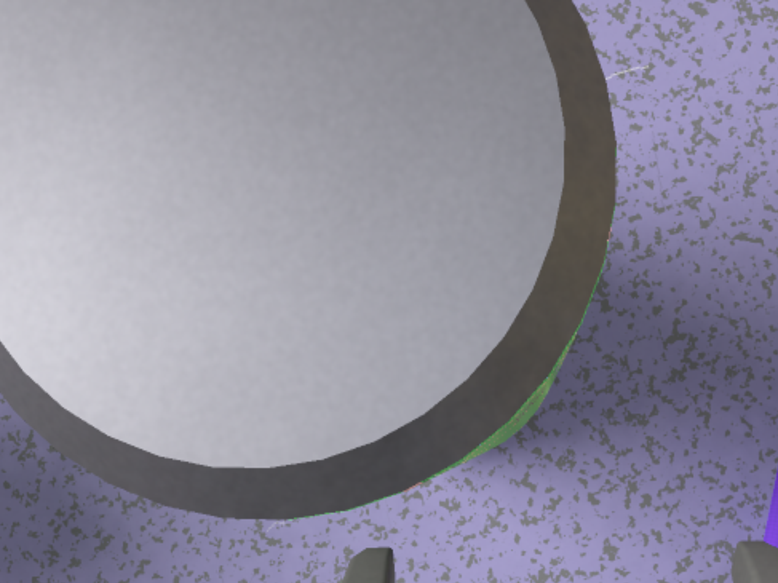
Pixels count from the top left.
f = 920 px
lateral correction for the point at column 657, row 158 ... Right.
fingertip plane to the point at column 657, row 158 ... 4.7 in.
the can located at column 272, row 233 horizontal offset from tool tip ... 0.9 in to the left.
